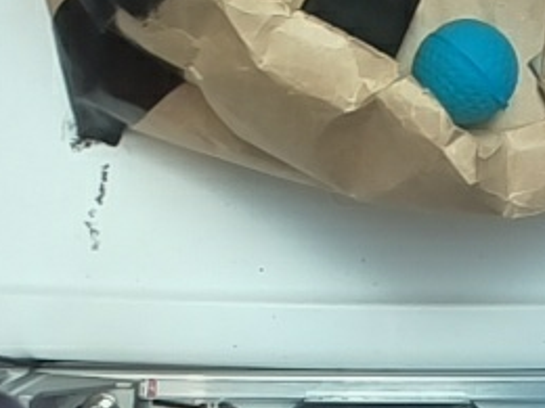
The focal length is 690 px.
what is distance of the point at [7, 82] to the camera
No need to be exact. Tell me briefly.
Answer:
The point at [7, 82] is at a depth of 12 inches.
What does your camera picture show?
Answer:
A textured blue ball rests on crumpled brown paper with black patches, on a white surface with some dark scribbled marks, with metallic parts along the bottom edge.
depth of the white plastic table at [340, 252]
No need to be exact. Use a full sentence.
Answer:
From where the picture was taken, the white plastic table at [340, 252] is about 11 inches away.
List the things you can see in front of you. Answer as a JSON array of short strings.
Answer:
["blue ball", "crumpled brown paper", "black patches on the paper", "white surface", "dark scribbled marks", "metallic parts along the bottom edge"]
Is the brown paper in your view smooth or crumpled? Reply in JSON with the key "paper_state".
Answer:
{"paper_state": "crumpled"}
